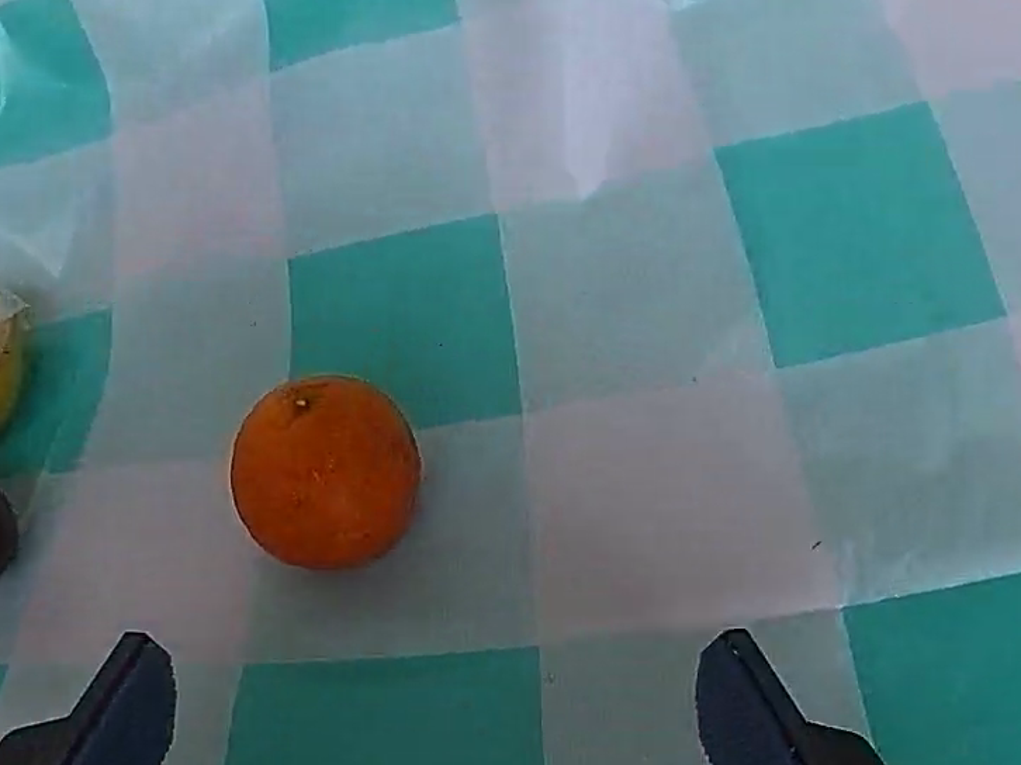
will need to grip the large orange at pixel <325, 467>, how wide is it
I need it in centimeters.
Roughly 4 centimeters.
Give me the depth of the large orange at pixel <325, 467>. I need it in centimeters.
Roughly 16 centimeters.
